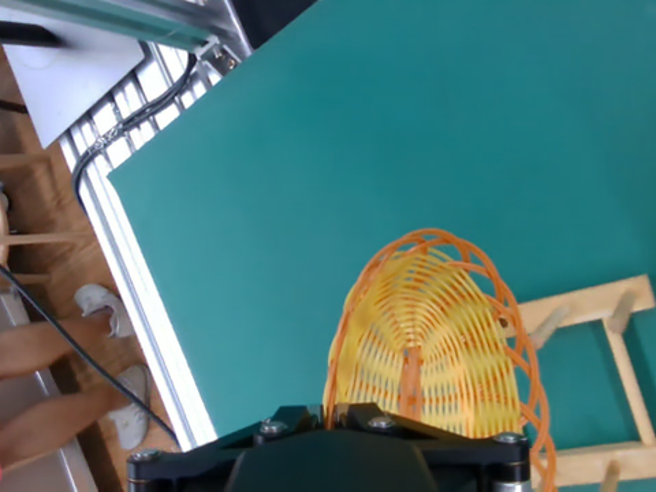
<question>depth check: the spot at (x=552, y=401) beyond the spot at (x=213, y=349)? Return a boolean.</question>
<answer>False</answer>
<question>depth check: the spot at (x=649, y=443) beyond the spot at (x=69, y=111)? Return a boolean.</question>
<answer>False</answer>
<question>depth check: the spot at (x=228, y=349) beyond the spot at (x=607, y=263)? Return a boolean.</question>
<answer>True</answer>
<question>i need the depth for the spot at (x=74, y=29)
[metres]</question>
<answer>Roughly 0.680 meters.</answer>
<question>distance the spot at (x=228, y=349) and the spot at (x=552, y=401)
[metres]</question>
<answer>Roughly 0.308 meters.</answer>
